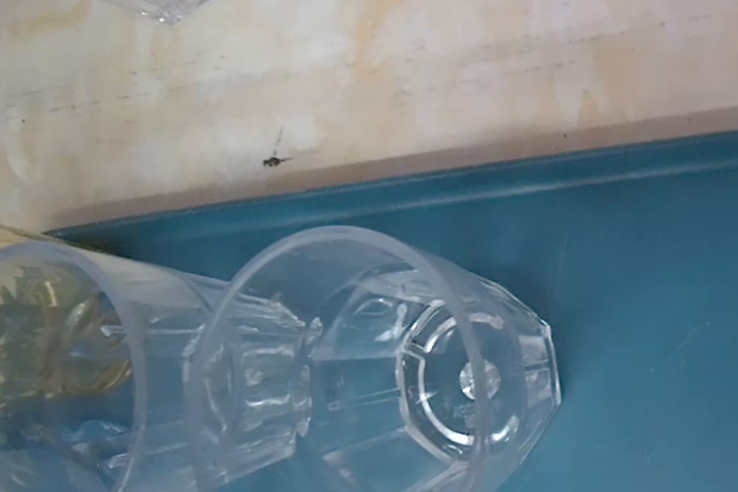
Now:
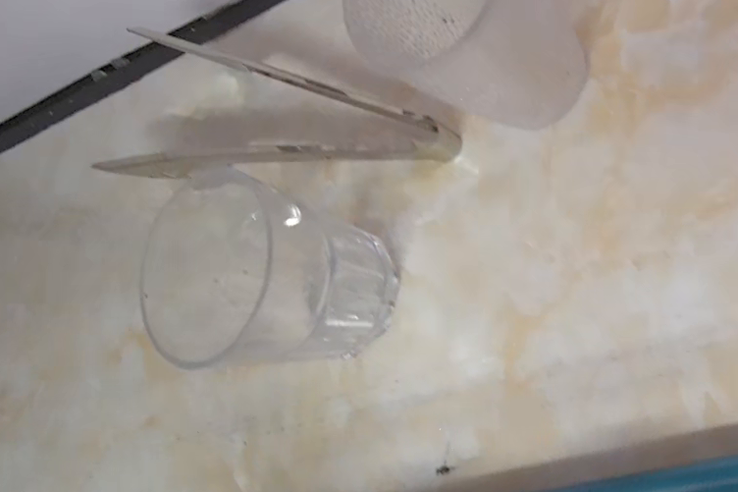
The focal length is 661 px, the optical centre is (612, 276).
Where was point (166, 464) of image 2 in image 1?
out of view
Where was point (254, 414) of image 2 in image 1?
[37, 88]
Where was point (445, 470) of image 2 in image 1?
[273, 162]
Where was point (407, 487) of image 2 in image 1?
[227, 179]
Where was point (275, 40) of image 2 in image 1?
out of view
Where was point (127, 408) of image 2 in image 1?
out of view
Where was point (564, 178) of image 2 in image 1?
out of view
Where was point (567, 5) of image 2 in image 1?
out of view
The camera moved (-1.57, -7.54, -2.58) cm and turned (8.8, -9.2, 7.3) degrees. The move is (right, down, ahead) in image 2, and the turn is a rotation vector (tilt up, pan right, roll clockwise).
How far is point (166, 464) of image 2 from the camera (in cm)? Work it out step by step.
Match in image 1: out of view, so can't triangulate
Depth by eye ~ 41.3 cm
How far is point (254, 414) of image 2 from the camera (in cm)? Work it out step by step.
Match in image 1: (37, 88)
Lens distortion: small, but non-square pixels can throw off triangulation
Depth by eye ~ 39.2 cm
